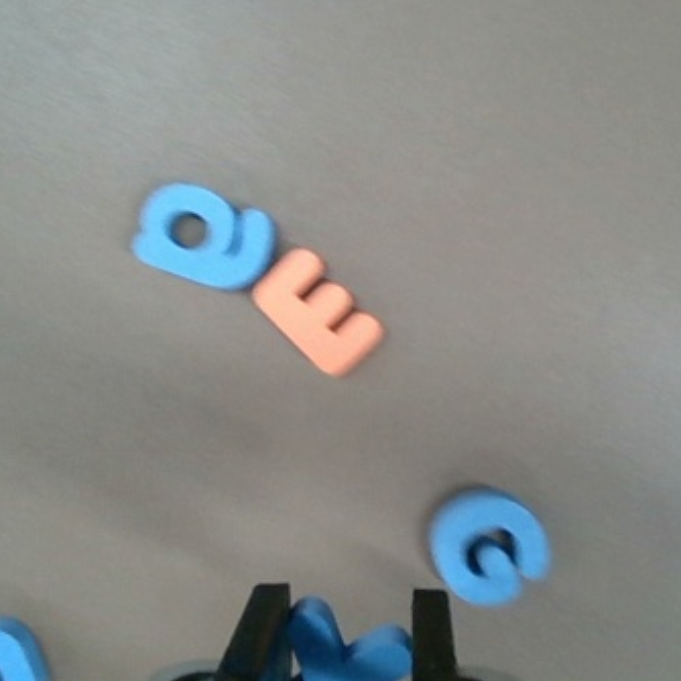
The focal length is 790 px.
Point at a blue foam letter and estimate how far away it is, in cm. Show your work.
Location: (236, 249)
Edges: (140, 213), (270, 262)
Apparent size = √((270 - 140)² + (262 - 213)²) = 139 px
True size ≈ 3.6 cm
Distance from the camera = focal length · true size / apparent size = 790 · 3.6 / 139 = 20.5 cm
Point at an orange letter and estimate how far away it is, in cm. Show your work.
Location: (332, 336)
Edges: (273, 267), (362, 356)
Apparent size = √((362 - 273)² + (356 - 267)²) = 126 px
True size ≈ 3.4 cm
Distance from the camera = focal length · true size / apparent size = 790 · 3.4 / 126 = 21.3 cm
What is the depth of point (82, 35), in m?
0.204
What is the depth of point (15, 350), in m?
0.214
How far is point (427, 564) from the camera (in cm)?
23.2
